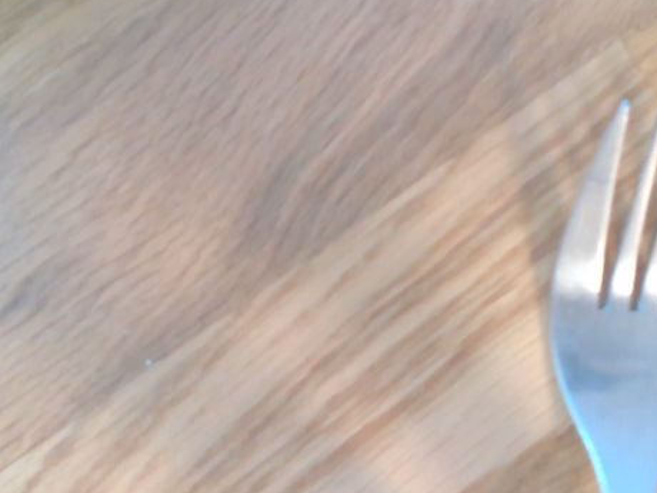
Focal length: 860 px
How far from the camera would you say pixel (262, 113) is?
About 16.2 centimetres

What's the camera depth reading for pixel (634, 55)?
About 16.1 centimetres

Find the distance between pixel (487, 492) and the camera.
About 16.1 centimetres

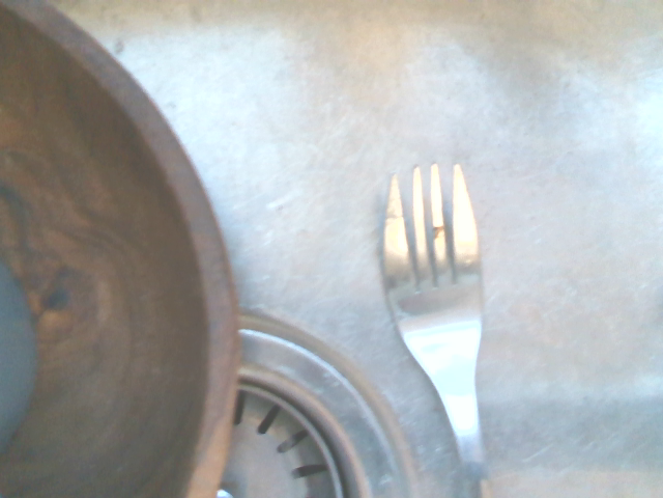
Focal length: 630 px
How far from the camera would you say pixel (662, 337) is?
About 18.6 centimetres

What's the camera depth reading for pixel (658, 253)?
About 18.8 centimetres

